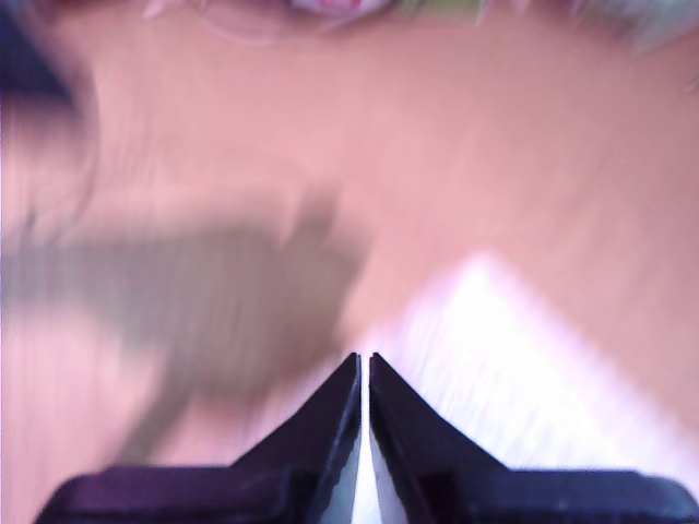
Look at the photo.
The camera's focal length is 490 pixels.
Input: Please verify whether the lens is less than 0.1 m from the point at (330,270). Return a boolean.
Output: false
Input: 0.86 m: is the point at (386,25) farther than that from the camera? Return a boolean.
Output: false
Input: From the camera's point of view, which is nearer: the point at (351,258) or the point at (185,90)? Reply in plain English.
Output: Depth-wise, of the point at (351,258) and the point at (185,90), the nearer is the point at (351,258).
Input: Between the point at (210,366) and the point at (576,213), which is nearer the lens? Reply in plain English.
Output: Weighing the point at (576,213) against the point at (210,366) for camera distance, the nearer is the point at (210,366).
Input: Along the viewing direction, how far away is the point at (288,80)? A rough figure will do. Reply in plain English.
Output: Relative to the camera, the point at (288,80) sits at a depth of 0.42 m.
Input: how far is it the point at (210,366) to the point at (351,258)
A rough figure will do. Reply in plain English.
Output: The direct distance between the point at (210,366) and the point at (351,258) works out to 0.09 m.
